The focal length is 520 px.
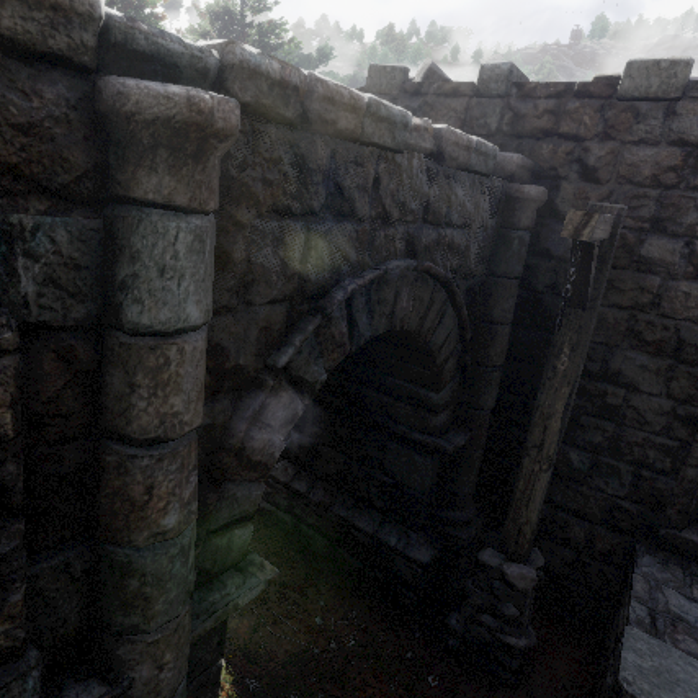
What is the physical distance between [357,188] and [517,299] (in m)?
3.53

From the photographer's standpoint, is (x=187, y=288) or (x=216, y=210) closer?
(x=187, y=288)

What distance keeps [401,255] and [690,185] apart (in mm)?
3214

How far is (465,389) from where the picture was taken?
19.5 feet

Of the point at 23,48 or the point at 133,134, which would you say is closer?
the point at 23,48

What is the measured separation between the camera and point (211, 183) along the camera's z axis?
2074 millimetres

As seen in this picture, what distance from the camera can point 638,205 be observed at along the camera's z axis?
18.1ft

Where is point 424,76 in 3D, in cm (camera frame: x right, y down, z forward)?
(92, -343, 649)

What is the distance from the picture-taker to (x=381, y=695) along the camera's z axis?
5.20 meters

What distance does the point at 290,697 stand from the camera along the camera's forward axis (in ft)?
15.8

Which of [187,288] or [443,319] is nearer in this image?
[187,288]

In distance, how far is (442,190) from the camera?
4.31m

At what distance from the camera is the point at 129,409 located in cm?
217

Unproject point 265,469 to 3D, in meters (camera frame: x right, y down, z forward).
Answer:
(-0.55, 0.77, 3.36)

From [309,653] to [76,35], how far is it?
5.65m

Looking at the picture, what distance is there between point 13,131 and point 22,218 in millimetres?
289

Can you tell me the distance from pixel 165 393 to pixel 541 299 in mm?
5011

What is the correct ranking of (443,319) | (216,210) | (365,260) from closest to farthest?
(216,210), (365,260), (443,319)

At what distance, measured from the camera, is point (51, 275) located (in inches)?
73.8

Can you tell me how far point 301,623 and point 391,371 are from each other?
2894 millimetres

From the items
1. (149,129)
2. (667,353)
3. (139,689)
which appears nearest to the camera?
(149,129)

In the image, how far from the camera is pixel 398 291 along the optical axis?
4149 millimetres

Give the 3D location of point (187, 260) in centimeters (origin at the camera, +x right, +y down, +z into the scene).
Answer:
(-67, -37, 208)
